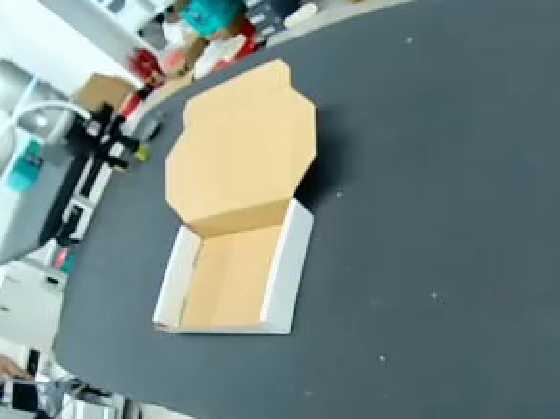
the surface at (405, 216) observed depth ... 0.39 m
the surface at (364, 260) observed depth ... 0.40 m
the surface at (260, 408) observed depth ... 0.38 m
